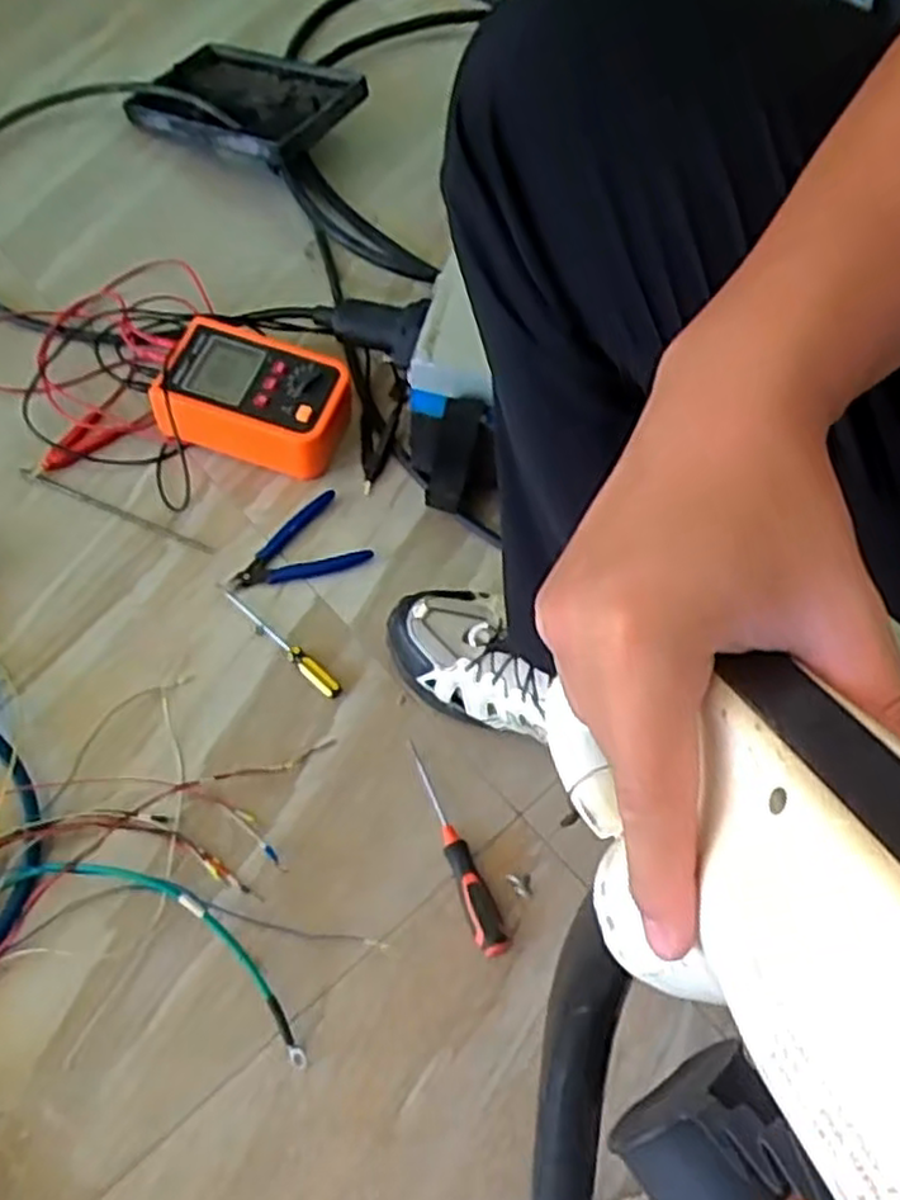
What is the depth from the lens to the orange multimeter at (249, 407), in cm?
82.5
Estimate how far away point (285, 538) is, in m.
0.781
